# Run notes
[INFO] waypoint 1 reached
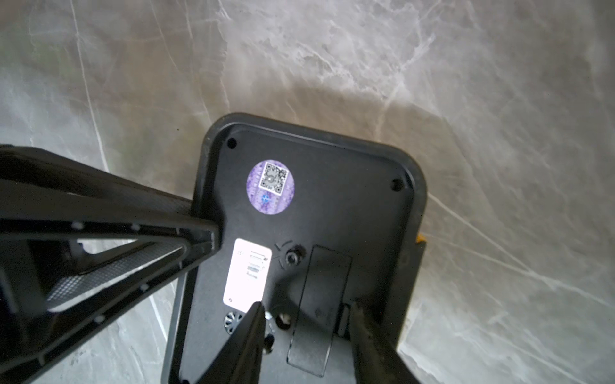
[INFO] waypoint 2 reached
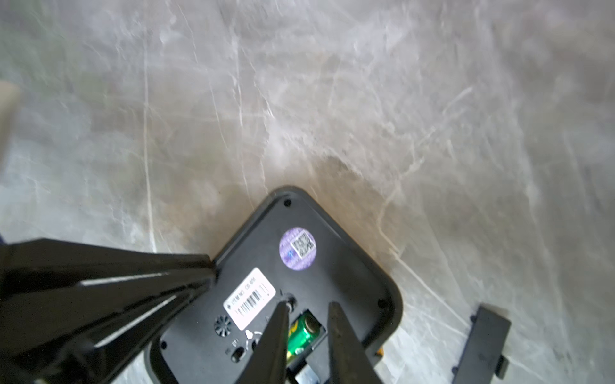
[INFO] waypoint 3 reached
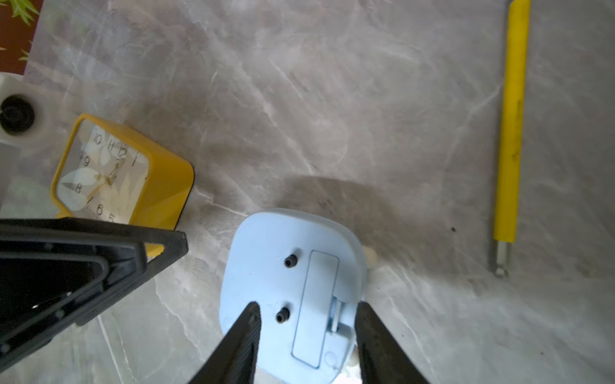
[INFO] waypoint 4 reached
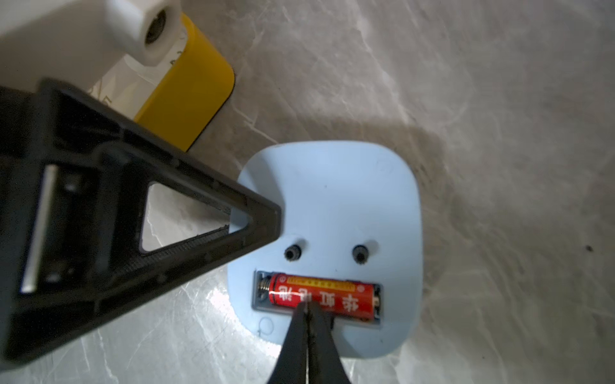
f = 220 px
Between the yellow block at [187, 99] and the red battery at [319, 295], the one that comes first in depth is the red battery.
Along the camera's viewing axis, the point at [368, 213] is 92 mm out.
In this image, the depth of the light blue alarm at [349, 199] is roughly 95 mm.
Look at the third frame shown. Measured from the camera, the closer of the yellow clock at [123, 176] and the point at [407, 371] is the point at [407, 371].
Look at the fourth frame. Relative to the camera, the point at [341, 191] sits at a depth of 96 mm.
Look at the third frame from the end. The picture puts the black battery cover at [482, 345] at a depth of 142 mm.
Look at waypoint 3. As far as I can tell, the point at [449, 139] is 144 mm from the camera.
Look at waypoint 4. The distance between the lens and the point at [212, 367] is 142 mm.
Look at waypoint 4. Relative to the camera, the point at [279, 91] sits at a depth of 155 mm.
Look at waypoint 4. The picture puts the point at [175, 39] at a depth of 117 mm.
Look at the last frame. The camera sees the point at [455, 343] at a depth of 114 mm.
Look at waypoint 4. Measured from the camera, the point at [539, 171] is 115 mm away.
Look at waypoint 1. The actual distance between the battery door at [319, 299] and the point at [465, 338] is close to 91 mm.
